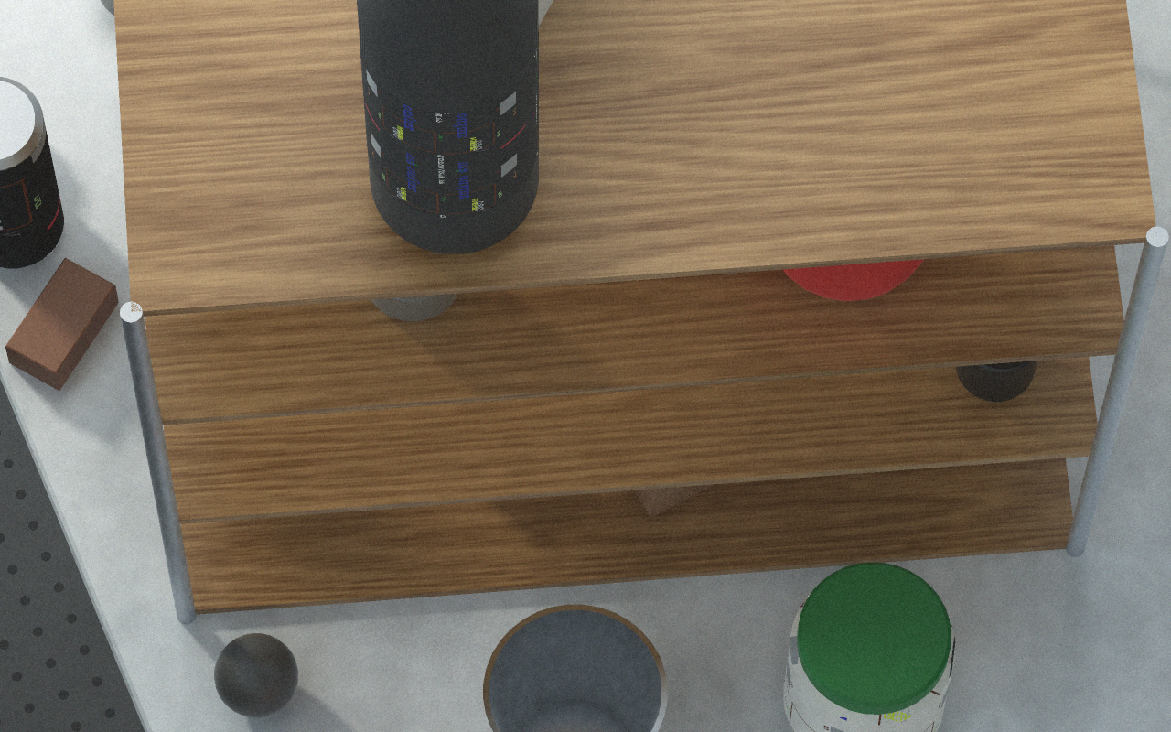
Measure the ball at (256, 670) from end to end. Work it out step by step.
Real span ≈ 4.2 cm
Endpoints: (256, 633), (256, 716)
Span in pixels = 716 - 633 = 83 px
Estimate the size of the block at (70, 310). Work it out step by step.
Real span ≈ 6.2 cm
Endpoints: (29, 373), (95, 274)
Span in pixels = sqrt((95 - 29)^2 + (373 - 274)^2) = 119 px
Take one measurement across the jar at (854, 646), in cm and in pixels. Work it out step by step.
Real span ≈ 8.3 cm
Endpoints: (789, 646), (955, 646)
Span in pixels = 955 - 789 = 166 px
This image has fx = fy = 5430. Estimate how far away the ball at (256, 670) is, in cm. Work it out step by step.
Distance = focal length * real span / span in pixels = 5430 * 4.2 / 83 = 274.8 cm
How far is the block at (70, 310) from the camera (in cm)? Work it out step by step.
Distance = focal length * real span / span in pixels = 5430 * 6.2 / 119 = 282.9 cm
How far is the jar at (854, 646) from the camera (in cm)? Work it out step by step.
Distance = focal length * real span / span in pixels = 5430 * 8.3 / 166 = 271.5 cm
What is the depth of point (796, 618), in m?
2.700
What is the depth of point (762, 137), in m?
2.447
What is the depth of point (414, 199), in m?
2.376
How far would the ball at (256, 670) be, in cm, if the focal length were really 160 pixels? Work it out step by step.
Distance = focal length * real span / span in pixels = 160 * 4.2 / 83 = 8.1 cm
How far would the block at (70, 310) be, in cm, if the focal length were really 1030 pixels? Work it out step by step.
Distance = focal length * real span / span in pixels = 1030 * 6.2 / 119 = 53.7 cm
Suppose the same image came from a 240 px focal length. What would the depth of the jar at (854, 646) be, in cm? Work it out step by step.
Distance = focal length * real span / span in pixels = 240 * 8.3 / 166 = 12.0 cm
